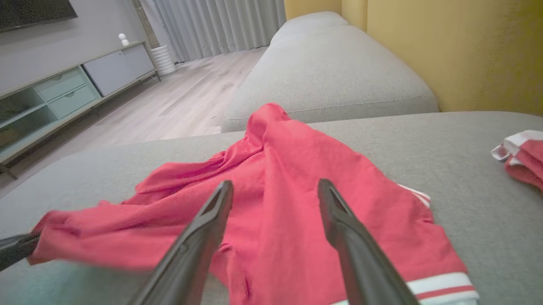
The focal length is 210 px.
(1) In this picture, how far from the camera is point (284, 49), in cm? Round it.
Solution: 93cm.
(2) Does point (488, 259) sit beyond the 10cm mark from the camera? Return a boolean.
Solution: True
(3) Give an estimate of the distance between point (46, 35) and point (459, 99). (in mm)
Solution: 2952mm.
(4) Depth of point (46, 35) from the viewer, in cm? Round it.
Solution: 173cm.
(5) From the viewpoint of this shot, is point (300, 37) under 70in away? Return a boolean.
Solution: True
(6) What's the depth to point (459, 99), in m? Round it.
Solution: 0.45m.
